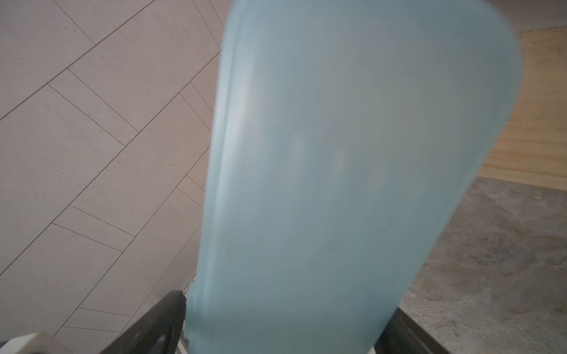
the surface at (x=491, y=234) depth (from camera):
31.8cm
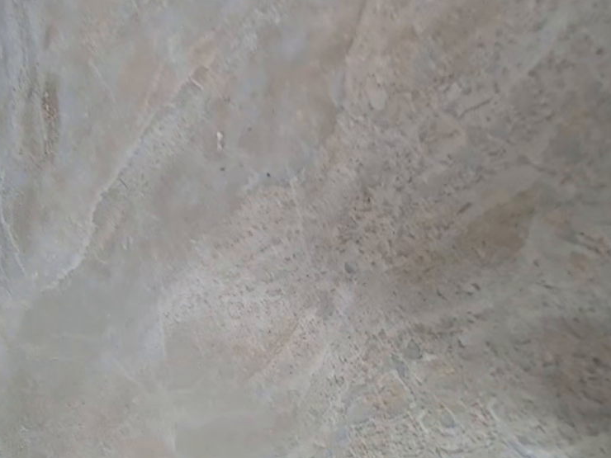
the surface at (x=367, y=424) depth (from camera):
15.1cm
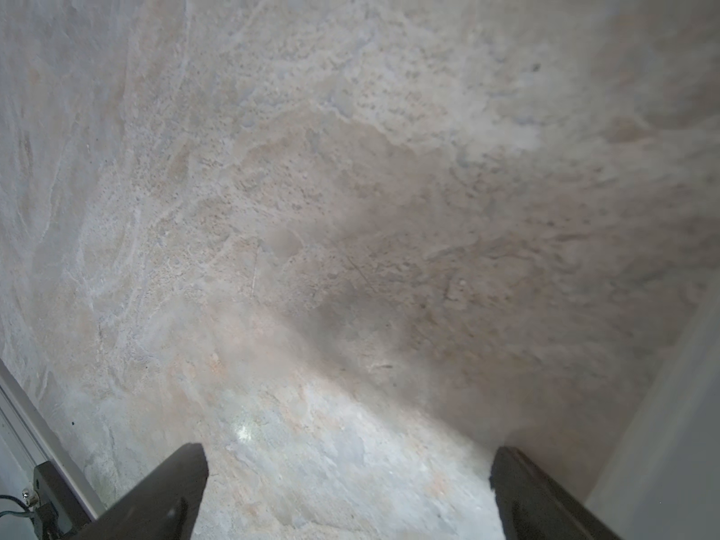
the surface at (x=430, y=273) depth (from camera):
10.1cm
